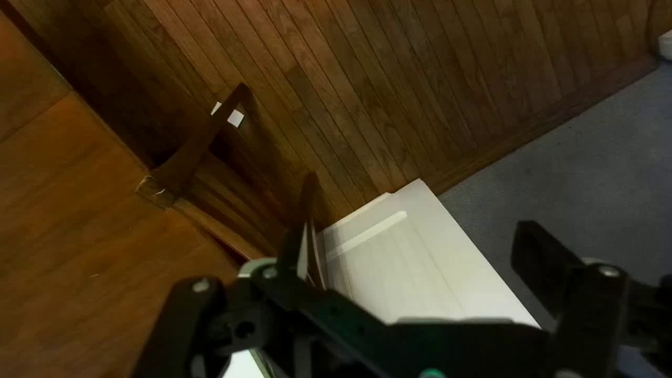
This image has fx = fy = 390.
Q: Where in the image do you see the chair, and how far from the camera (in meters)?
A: (189,151), 0.62 m
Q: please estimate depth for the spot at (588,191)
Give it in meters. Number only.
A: 1.45
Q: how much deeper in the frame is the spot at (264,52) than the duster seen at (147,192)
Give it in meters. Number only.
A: no duster in this image
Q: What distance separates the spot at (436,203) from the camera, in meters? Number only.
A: 1.22
